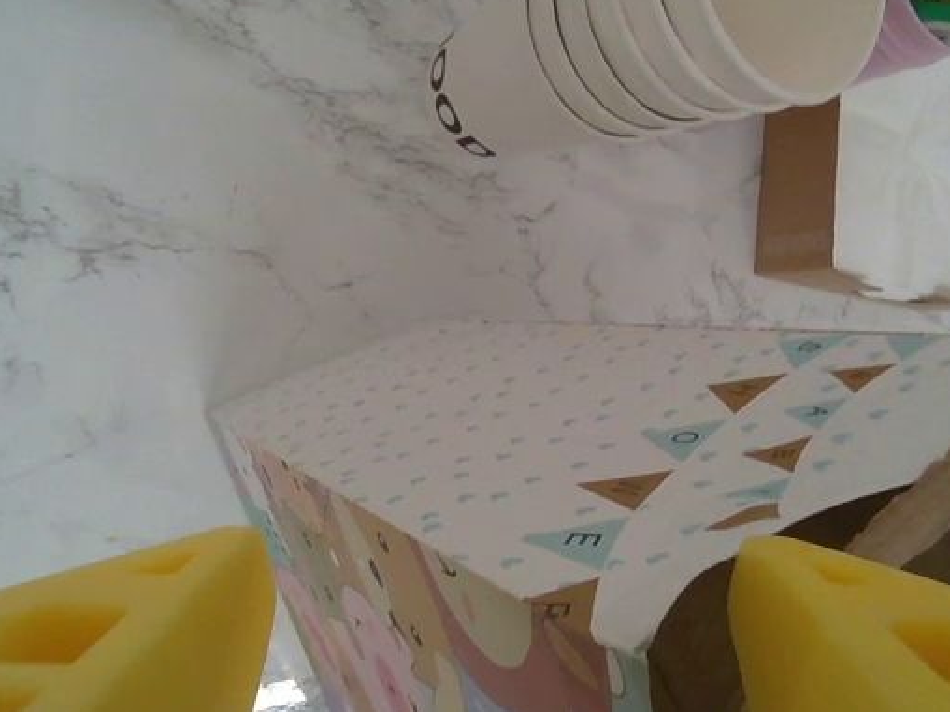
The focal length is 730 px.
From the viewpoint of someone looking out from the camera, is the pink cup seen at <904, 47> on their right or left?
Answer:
Right
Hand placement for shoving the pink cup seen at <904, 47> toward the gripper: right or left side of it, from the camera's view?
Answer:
Right
